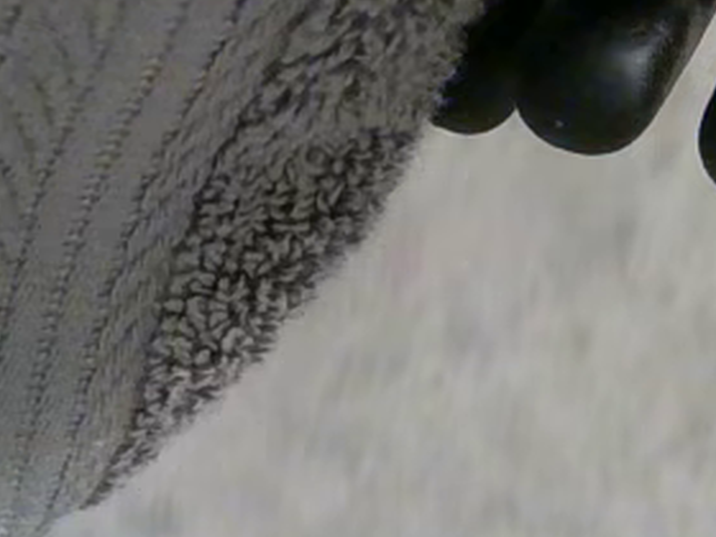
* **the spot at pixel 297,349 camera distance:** 61.2 centimeters
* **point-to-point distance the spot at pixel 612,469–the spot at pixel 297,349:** 19.7 centimeters
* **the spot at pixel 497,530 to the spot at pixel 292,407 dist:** 14.0 centimeters
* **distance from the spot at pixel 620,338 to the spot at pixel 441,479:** 13.3 centimeters
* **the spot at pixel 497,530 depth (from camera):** 59.1 centimeters
